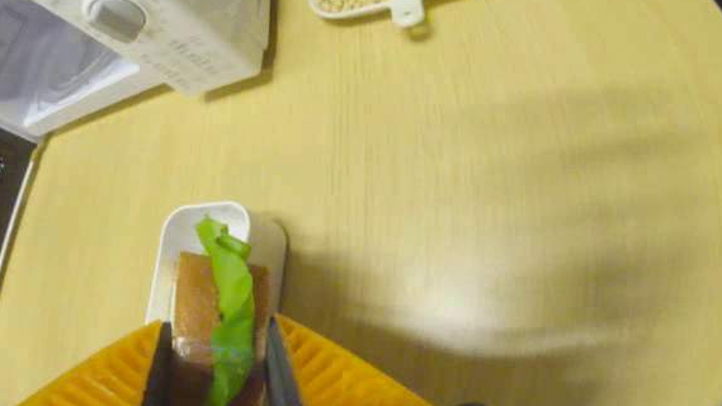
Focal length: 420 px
Can you tell how far the sandwich @ x=213, y=334 is from the camera (mm)?
122 mm, roughly.
Can you tell how far point x=111, y=261 is from the camera (mm)?
318 mm, roughly.
Can you tell how far point x=119, y=372 is from the camera (mm)?
92 mm, roughly.
Can you tell how far point x=246, y=395 is from the camera (mm)?
124 mm, roughly.
